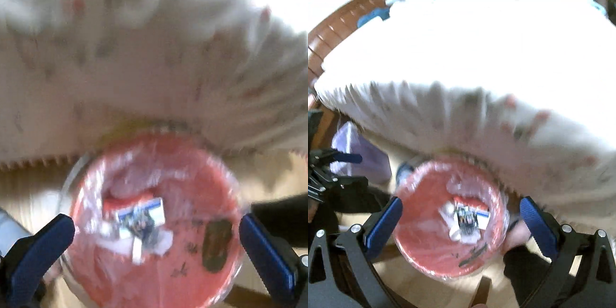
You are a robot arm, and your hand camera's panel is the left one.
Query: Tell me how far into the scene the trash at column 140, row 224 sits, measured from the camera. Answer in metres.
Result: Approximately 0.475 m.
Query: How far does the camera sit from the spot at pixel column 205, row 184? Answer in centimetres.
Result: Approximately 39.6 cm.
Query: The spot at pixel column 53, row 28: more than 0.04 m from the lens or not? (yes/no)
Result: Yes.
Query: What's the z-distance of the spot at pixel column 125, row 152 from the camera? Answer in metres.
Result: Approximately 0.312 m.
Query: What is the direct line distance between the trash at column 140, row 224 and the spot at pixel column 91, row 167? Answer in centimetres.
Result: Approximately 23.8 cm.
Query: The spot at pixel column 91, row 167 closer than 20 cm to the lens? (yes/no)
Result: No.
